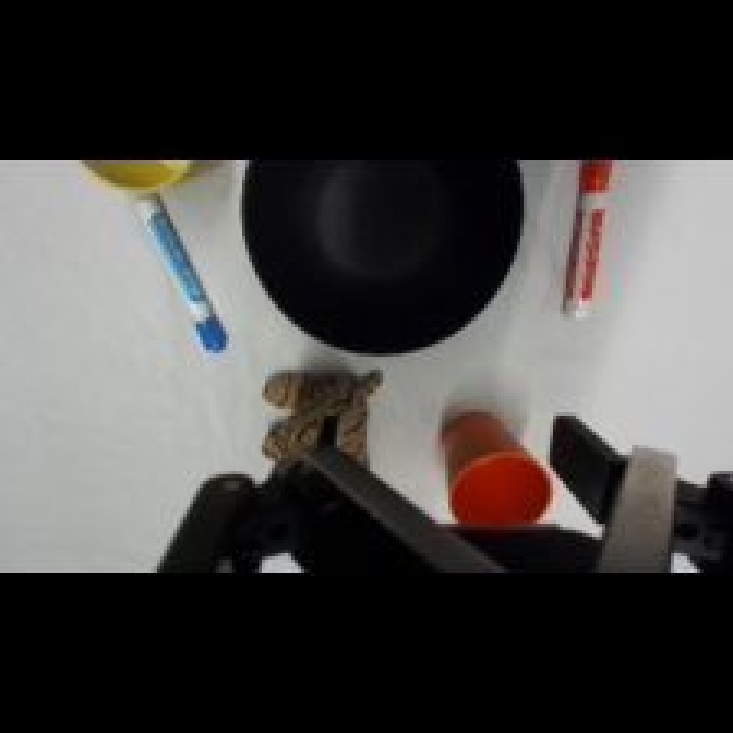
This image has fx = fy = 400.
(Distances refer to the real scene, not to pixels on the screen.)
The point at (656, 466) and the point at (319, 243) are 0.26 meters apart.
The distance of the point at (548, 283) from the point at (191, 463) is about 0.36 meters.
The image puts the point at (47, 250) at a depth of 0.31 meters.
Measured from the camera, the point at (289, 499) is 0.10 meters away.
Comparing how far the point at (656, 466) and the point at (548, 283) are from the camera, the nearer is the point at (656, 466).
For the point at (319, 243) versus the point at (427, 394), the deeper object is the point at (427, 394).
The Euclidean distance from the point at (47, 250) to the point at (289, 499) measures 0.33 meters.
